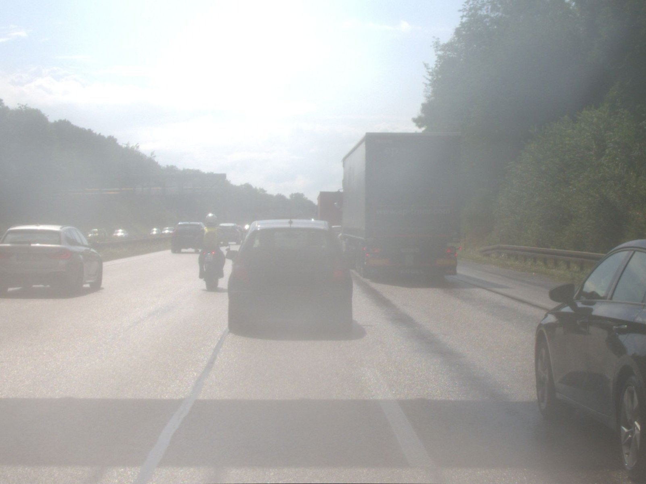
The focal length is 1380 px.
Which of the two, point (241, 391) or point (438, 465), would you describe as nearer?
point (438, 465)

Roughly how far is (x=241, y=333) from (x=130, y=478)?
10.6 meters

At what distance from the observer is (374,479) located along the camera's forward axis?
8.31 meters

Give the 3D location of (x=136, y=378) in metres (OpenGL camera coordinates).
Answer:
(-1.84, -1.34, -13.65)

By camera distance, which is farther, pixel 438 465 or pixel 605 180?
pixel 605 180

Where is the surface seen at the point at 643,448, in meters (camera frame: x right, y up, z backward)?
(1.85, -1.19, -8.02)

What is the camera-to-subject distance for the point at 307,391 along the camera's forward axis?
41.4 feet

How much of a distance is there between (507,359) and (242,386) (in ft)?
13.2

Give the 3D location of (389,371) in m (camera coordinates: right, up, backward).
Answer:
(0.67, -1.31, -14.11)

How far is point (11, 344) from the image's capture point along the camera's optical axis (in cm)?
1712

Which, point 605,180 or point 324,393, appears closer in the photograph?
point 324,393

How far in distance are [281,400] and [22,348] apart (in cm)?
594

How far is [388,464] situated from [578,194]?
4882 cm

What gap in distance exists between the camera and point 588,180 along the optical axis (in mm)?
55714

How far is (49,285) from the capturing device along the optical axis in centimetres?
2811

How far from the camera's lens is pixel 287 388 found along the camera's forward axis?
12.8 meters

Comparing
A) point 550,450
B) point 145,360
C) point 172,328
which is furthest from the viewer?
point 172,328

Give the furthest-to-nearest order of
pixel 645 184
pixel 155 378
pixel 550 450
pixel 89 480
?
pixel 645 184 → pixel 155 378 → pixel 550 450 → pixel 89 480

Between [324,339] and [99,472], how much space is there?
10.3m

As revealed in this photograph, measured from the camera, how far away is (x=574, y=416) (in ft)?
34.3

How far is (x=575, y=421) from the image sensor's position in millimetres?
10381

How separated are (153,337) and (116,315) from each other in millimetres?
4543

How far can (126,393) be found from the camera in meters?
12.4
